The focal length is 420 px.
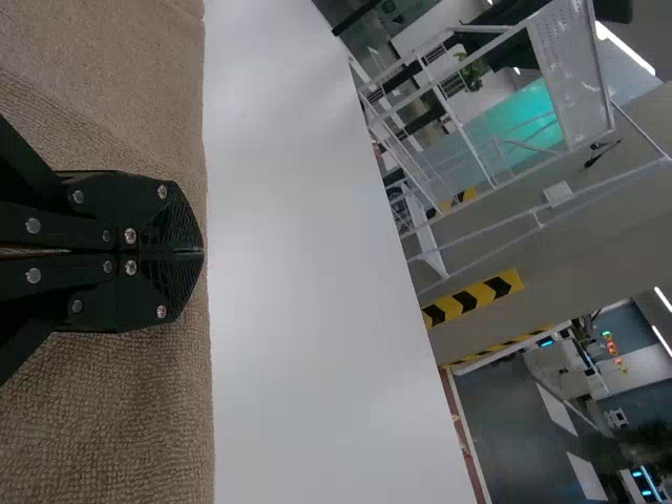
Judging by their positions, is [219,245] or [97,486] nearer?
[97,486]

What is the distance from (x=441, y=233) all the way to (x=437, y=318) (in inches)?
20.59

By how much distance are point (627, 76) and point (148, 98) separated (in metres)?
3.019

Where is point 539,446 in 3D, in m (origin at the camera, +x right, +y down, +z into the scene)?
(2.056, 2.051, 4.249)

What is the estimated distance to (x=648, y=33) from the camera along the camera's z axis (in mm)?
3935

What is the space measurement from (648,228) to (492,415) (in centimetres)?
214.3

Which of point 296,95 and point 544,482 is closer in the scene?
point 296,95

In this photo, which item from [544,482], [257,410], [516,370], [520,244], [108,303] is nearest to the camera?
[108,303]

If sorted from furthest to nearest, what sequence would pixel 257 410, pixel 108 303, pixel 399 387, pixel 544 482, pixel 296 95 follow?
pixel 544 482
pixel 296 95
pixel 399 387
pixel 257 410
pixel 108 303

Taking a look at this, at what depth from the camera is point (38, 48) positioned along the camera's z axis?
8.46 inches

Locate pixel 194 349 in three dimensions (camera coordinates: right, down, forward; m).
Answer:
(-0.067, 0.046, 0.191)

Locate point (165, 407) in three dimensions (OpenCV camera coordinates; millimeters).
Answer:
(-71, 64, 167)

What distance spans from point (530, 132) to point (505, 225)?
557mm

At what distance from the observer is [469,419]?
116.49 inches

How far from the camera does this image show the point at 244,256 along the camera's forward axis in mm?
293

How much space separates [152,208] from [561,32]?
64.32 inches

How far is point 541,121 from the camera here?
7.620 ft

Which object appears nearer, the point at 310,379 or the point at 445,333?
the point at 310,379

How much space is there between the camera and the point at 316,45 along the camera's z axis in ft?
2.525

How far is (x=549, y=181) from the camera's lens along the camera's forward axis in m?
2.223

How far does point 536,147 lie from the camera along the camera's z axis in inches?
91.57

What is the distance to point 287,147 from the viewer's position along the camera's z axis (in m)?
0.445

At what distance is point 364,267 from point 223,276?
0.728ft
